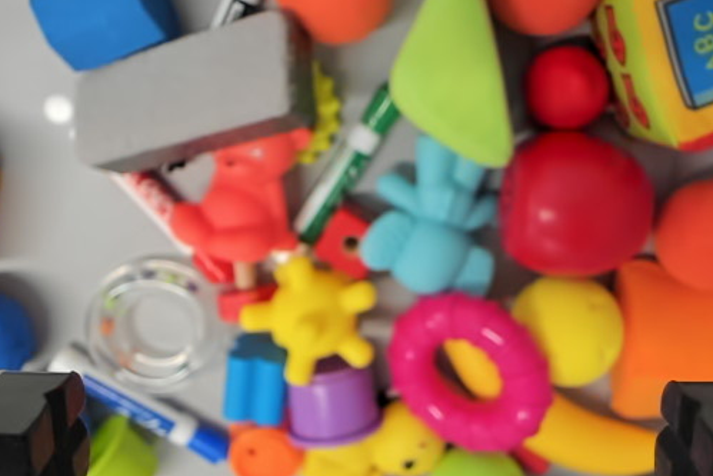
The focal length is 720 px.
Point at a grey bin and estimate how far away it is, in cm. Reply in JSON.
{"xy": [0, 217], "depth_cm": 42.8}
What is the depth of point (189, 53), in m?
0.353
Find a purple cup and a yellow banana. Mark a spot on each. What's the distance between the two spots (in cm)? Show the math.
Purple cup: at (333, 403), depth ≈ 40.3 cm
Yellow banana: at (586, 435), depth ≈ 43.1 cm
Difference in the image plane ≈ 15.0 cm
Depth difference = 43.1 − 40.3 = 2.8 cm
Distance = √(difference in the image plane² + depth difference²) = √(15.0² + 2.8²) = 15.3 cm
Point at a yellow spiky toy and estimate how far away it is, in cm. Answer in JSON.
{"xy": [312, 315], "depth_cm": 38.7}
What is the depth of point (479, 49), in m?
0.320
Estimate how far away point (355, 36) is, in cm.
36.0
